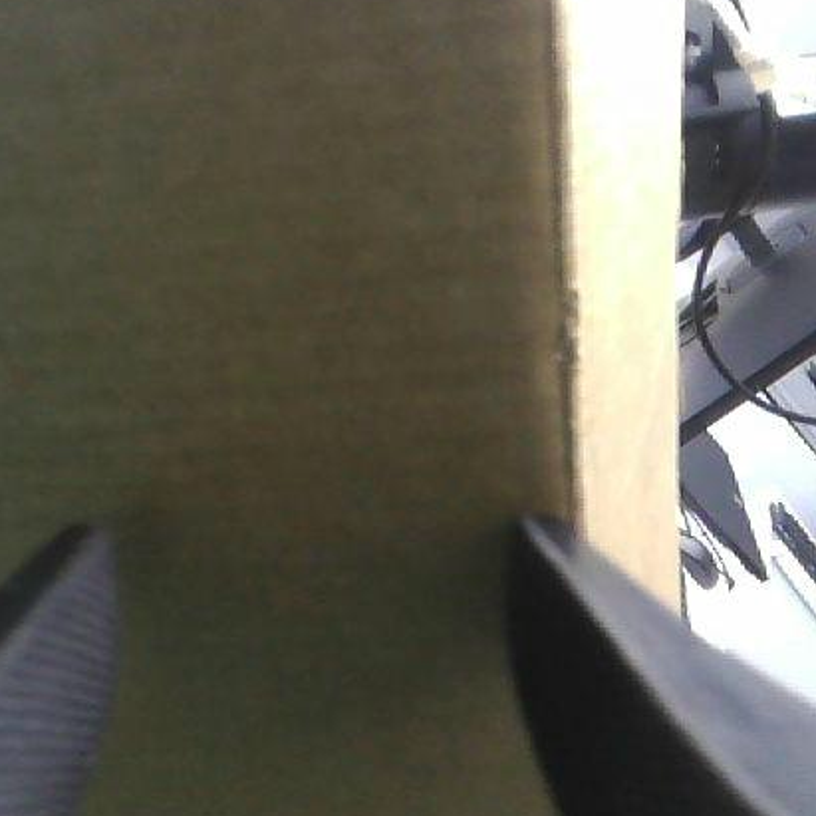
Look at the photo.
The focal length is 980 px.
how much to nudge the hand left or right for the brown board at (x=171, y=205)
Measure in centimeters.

The off-center distance of the brown board at (x=171, y=205) from the gripper centerline is 1.6 cm to the left.

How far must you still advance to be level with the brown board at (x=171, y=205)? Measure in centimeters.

The gripper's remaining advance to be level with the brown board at (x=171, y=205) is 0.6 cm.

